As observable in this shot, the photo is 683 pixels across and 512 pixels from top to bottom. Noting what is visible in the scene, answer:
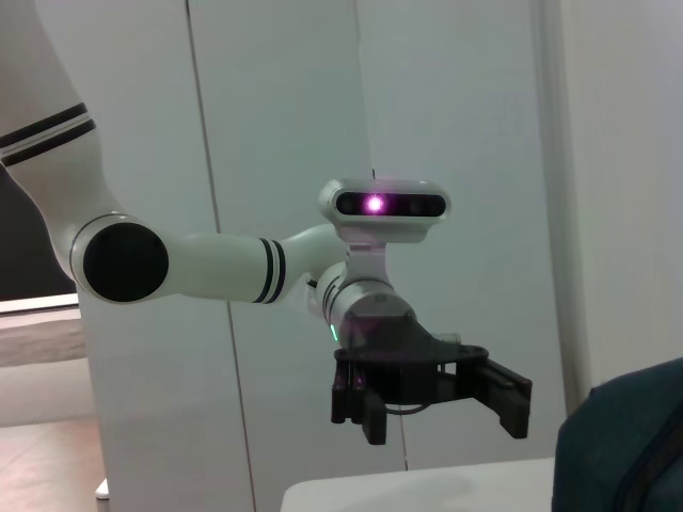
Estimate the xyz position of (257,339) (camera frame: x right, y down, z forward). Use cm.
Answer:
(-20.0, 18.0, 142.2)

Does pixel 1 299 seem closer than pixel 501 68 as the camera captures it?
No

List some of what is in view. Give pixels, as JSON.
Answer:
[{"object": "bag", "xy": [629, 448]}]

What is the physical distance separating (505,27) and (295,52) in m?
0.435

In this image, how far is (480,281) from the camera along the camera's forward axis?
54.70 inches

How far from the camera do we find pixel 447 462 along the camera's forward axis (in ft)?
4.664

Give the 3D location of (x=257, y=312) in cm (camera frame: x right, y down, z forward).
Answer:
(-19.9, 11.8, 141.7)

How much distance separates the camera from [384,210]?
0.559m

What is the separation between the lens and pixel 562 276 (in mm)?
1368

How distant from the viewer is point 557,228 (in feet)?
4.455

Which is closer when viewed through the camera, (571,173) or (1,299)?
(571,173)

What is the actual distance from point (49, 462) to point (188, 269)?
6.811ft

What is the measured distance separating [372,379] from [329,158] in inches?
37.31

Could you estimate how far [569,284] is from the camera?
1.361 meters

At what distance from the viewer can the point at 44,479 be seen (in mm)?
2163

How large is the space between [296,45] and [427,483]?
3.215 feet

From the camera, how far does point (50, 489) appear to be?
2.089 m
